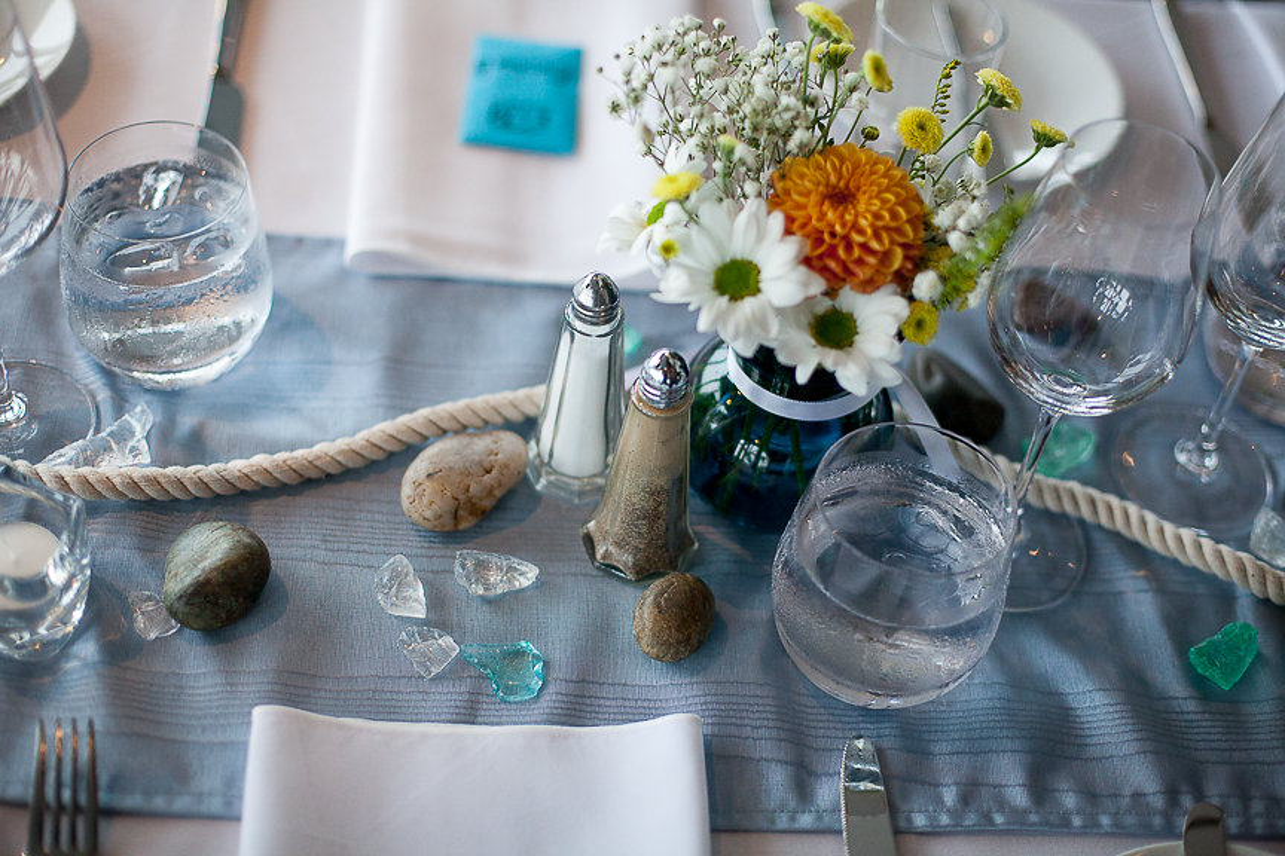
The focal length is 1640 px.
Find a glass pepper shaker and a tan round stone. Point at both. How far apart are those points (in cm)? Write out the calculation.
Glass pepper shaker: pixel (649, 479), depth: about 65.1 cm
Tan round stone: pixel (461, 479), depth: about 68.2 cm
Gap across the image: about 7.8 cm
Depth gap = 68.2 - 65.1 = 3.1 cm
Total distance = sqrt(gap across the image^2 + depth gap^2) = sqrt(7.8^2 + 3.1^2) = 8.4 cm
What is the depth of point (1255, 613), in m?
0.692
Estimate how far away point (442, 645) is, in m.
0.645
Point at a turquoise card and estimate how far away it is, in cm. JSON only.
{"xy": [522, 95], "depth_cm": 84.4}
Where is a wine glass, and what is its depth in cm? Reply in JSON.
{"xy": [1096, 306], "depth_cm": 64.5}
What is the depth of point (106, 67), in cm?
82.1
